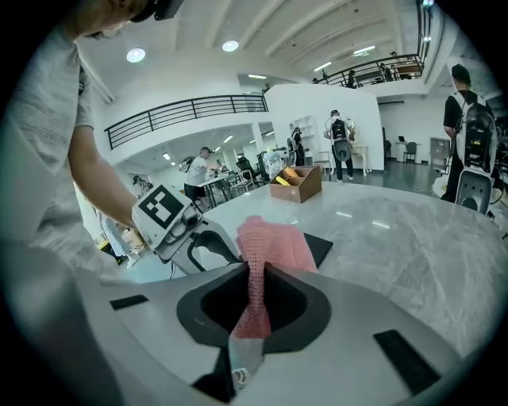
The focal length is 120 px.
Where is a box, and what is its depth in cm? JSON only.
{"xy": [304, 186], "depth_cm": 43.8}
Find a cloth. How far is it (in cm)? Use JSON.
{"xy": [281, 246], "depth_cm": 11.2}
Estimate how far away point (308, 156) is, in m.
3.450
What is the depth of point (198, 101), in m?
3.143
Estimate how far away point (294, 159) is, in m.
3.416
